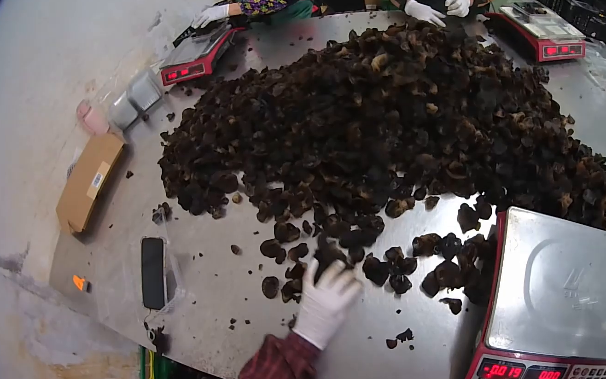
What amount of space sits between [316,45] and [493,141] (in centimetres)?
80.4

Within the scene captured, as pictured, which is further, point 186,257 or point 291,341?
point 186,257

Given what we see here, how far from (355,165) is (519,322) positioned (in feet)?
1.34

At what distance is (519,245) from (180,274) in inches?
26.72

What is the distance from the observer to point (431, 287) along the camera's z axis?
421 mm

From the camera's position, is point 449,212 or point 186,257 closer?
point 449,212

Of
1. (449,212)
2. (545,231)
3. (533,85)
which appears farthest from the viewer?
(533,85)

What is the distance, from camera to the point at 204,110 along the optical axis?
78.2 centimetres

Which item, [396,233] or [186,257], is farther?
[186,257]

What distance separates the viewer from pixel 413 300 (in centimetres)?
42.6

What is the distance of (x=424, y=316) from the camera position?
0.41 metres

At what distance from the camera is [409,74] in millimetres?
472

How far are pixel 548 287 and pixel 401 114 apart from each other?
0.42 metres

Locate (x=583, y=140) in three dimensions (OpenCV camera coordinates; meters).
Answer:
(0.807, -0.171, 0.517)

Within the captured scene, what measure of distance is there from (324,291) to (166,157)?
69.0 cm

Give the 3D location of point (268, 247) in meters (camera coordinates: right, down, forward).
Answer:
(-0.072, 0.113, 0.557)

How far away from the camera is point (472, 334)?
36.0cm

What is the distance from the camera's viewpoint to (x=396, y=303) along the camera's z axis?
17.03 inches

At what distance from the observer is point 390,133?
22.08 inches

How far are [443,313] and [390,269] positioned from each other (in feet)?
0.40

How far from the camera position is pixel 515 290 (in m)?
0.29

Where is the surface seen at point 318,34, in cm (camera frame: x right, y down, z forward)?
(2.7, -61.2, 101.1)

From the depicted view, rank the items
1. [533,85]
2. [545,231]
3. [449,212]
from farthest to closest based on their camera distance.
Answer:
1. [533,85]
2. [449,212]
3. [545,231]
